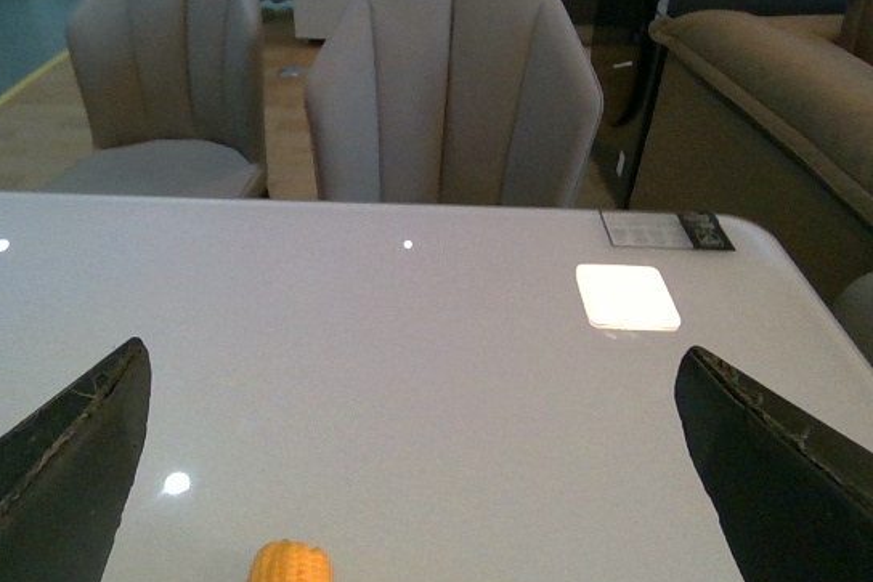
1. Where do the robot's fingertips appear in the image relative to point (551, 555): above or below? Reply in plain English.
In the image, the robot's fingertips are above point (551, 555).
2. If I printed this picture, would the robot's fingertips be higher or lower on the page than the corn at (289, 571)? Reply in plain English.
In the picture, the robot's fingertips appear higher than the corn at (289, 571).
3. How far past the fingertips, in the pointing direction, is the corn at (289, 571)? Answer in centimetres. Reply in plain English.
The corn at (289, 571) lies ahead of the gripper tips, along the gripper axis, by 14cm.
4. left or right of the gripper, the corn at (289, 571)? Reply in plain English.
Relative to the end effector, the corn at (289, 571) falls on the left.
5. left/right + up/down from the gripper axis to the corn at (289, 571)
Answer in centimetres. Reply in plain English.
The sideways and vertical offset from the gripper's axis to the corn at (289, 571) is 5cm left and 29cm down.
